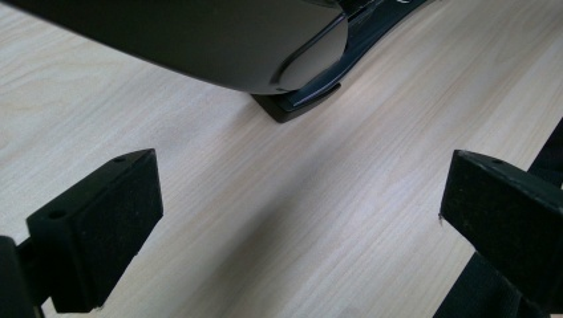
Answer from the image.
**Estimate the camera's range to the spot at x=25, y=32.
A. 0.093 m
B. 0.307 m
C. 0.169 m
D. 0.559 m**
C.

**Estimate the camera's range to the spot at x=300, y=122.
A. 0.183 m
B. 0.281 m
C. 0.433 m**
A.

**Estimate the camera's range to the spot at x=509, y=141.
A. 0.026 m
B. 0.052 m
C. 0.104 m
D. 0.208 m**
D.

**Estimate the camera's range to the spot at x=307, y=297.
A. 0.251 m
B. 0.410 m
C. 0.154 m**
C.

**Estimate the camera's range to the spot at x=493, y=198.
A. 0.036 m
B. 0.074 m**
B.

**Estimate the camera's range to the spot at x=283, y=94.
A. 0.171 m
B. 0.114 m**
A.

